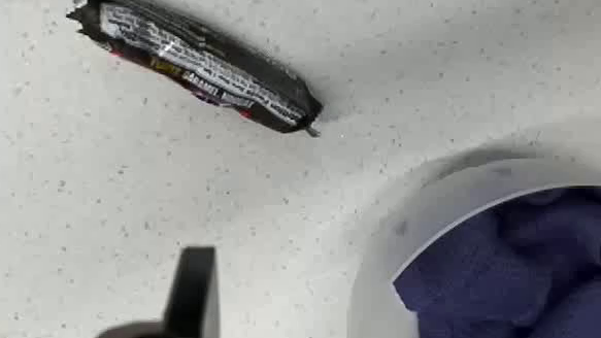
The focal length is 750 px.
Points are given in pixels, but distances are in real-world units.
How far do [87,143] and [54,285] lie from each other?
3.65 inches

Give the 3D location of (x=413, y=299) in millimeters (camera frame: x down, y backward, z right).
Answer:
(70, -402, 60)

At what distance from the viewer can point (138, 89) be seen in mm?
385

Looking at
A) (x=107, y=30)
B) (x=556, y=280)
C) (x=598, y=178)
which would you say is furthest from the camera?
(x=556, y=280)

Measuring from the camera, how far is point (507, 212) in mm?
417

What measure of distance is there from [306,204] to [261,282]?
0.194 ft

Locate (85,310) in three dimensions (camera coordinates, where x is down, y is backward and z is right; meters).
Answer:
(0.084, -0.439, -0.127)

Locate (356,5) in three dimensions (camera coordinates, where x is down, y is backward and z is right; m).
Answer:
(-0.084, -0.391, 0.028)

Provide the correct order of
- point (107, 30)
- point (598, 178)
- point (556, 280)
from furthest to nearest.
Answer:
point (556, 280), point (598, 178), point (107, 30)

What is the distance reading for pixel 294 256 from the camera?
45.4cm

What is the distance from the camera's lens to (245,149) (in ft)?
1.359

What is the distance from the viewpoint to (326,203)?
1.450 ft

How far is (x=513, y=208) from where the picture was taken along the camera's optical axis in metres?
0.417

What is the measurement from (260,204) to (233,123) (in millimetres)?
54

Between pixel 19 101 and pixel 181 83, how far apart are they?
3.25 inches

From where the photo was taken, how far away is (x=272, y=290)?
462mm

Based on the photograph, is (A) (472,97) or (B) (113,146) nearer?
(B) (113,146)

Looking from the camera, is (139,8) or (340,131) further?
(340,131)

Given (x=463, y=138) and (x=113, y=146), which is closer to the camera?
(x=113, y=146)

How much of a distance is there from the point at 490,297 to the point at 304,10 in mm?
181

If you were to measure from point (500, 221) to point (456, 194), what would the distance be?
0.050m

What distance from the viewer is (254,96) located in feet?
1.231

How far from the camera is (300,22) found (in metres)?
0.388
